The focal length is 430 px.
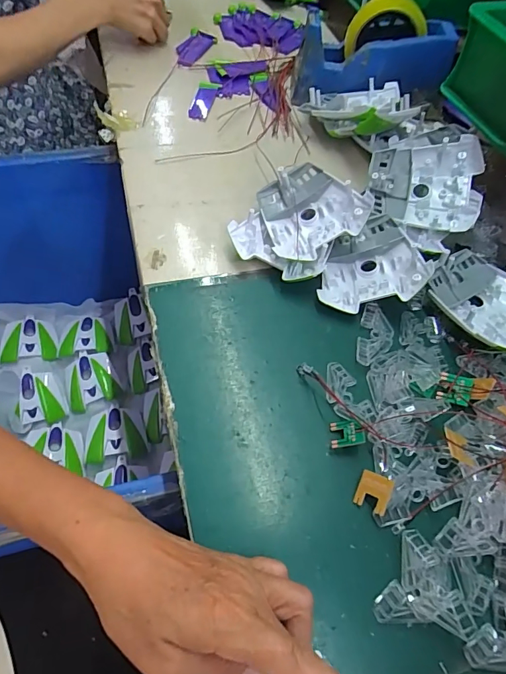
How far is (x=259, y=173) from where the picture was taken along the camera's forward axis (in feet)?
1.667

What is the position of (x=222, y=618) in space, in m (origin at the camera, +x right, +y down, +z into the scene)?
(-0.015, 0.143, 0.217)

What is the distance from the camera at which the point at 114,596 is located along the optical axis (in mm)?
226

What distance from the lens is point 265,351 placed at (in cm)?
38.4

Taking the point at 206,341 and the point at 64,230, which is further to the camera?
the point at 64,230

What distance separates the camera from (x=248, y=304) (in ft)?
1.333

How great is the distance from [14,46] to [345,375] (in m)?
0.512

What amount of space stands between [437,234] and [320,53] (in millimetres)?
303

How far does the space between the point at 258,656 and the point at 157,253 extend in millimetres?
336

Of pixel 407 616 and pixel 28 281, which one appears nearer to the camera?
pixel 407 616

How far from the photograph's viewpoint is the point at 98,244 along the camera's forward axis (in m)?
0.719

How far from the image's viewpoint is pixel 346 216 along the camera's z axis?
1.359ft

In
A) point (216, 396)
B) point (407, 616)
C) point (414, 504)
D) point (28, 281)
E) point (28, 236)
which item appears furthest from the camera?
point (28, 281)

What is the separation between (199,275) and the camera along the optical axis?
0.425 m

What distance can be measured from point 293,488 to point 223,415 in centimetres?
7.8

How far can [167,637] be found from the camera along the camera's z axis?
215mm

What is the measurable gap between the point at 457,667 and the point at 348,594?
0.076 metres

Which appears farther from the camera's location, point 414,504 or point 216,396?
point 216,396

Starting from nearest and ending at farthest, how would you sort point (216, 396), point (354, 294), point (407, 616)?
1. point (407, 616)
2. point (216, 396)
3. point (354, 294)

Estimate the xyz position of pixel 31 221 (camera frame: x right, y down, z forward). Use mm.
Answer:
(-339, -177, 656)

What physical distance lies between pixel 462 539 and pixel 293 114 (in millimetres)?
541

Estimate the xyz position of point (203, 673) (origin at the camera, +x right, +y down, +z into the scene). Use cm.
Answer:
(-2.6, 17.7, 22.6)

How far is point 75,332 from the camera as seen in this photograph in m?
0.775
